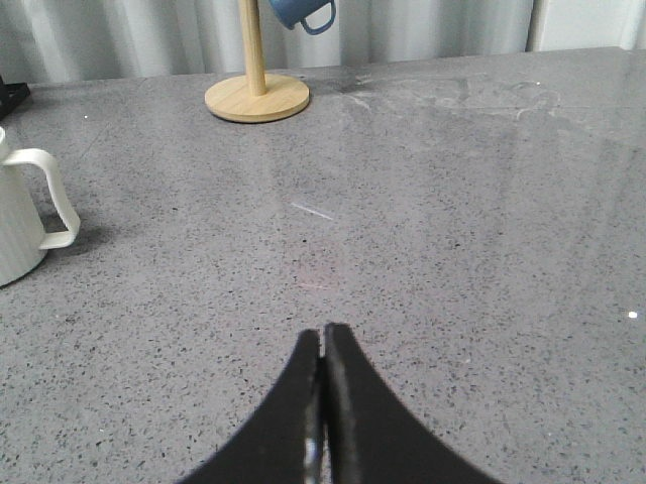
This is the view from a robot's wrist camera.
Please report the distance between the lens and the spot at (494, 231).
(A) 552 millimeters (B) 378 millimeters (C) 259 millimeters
(B)
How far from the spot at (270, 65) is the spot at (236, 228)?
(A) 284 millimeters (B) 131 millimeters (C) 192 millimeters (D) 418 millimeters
(D)
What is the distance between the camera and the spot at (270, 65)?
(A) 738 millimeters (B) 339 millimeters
(A)
